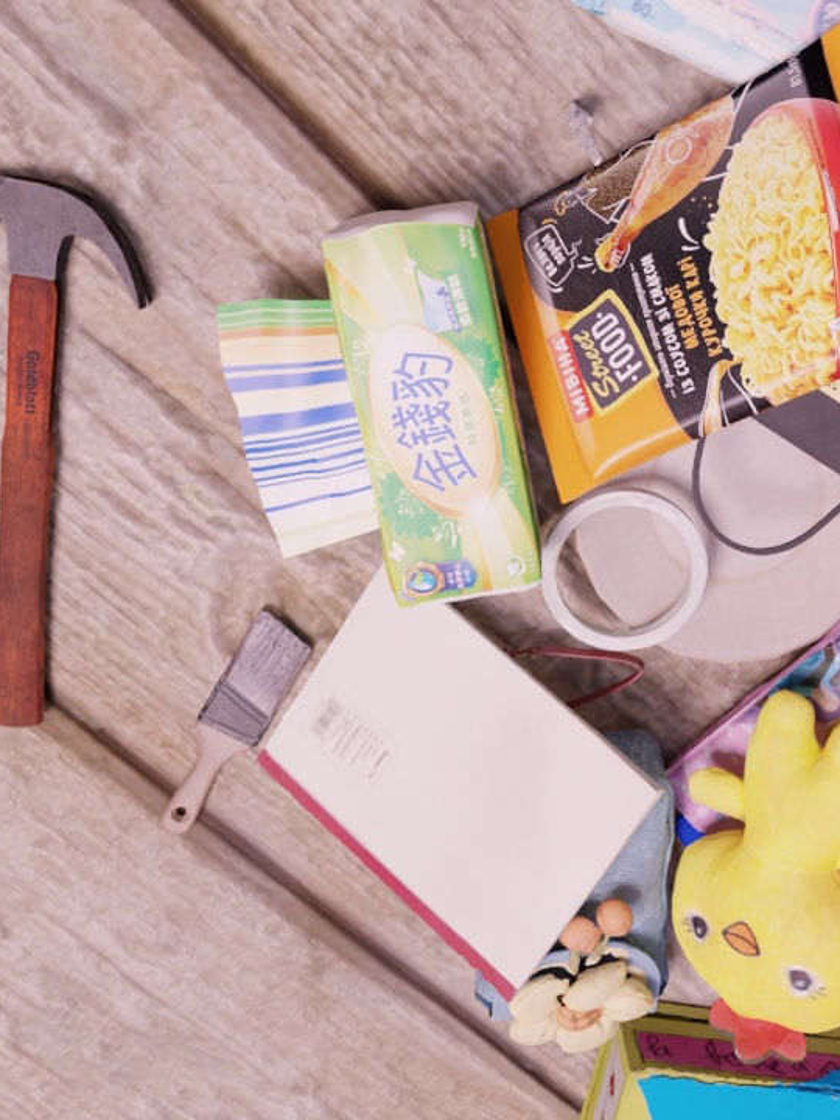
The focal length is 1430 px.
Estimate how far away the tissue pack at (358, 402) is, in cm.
73.4
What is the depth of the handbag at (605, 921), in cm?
82.8
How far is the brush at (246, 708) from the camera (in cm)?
82.8
